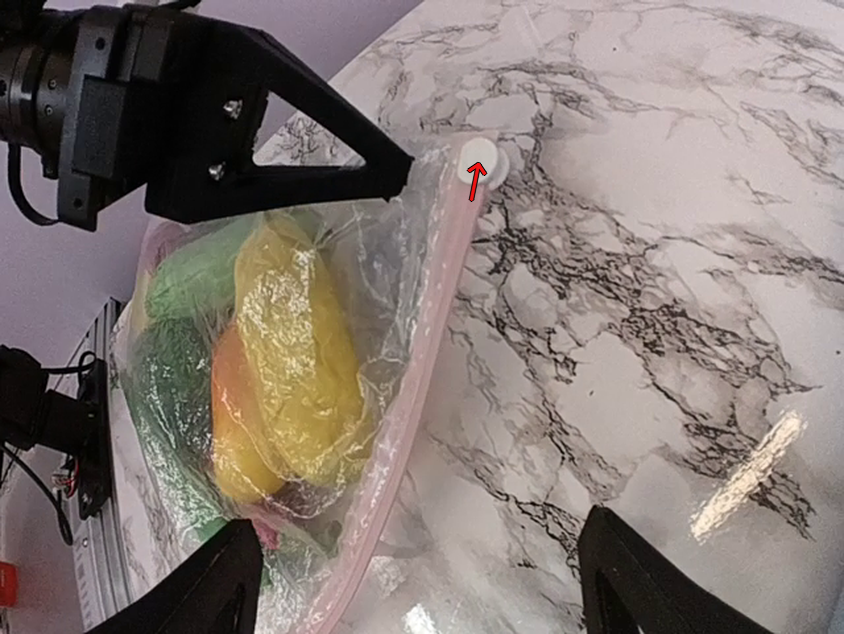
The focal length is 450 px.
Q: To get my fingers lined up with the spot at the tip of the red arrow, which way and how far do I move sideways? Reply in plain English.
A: Looks like 1.9 cm to the right.
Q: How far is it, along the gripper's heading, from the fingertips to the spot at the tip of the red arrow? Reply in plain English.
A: The spot at the tip of the red arrow is 8.4 cm ahead.
